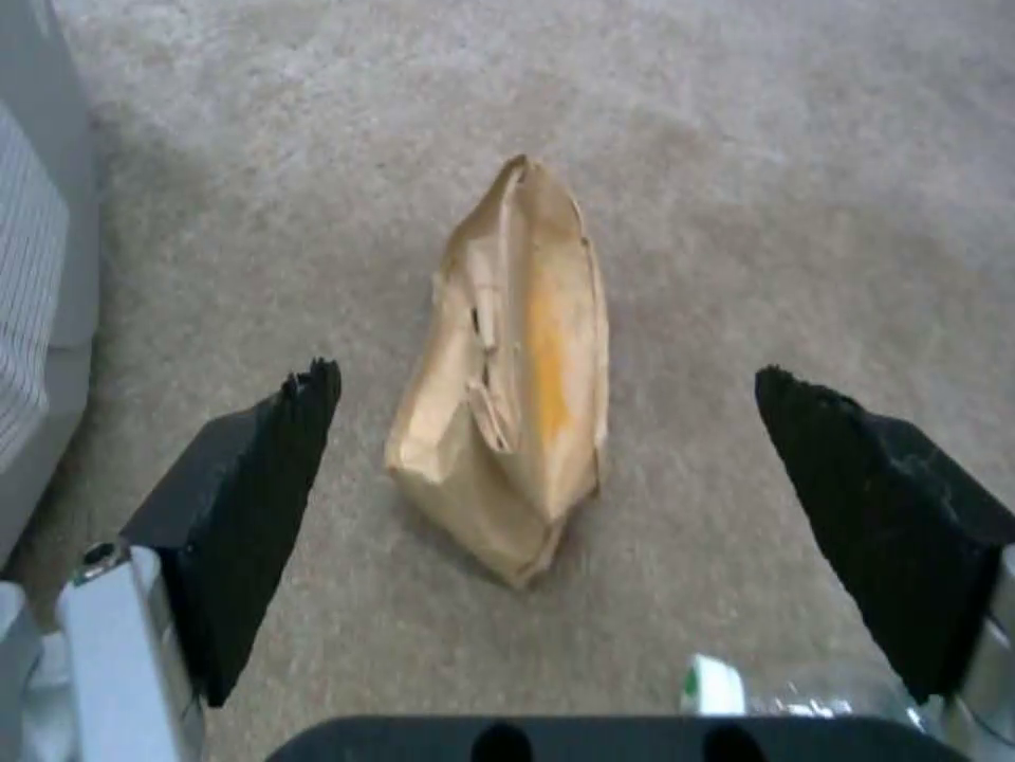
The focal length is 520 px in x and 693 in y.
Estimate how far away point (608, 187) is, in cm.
36.5
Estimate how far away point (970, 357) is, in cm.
34.8
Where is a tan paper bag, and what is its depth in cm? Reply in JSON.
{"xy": [514, 369], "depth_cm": 23.0}
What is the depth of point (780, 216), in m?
0.379
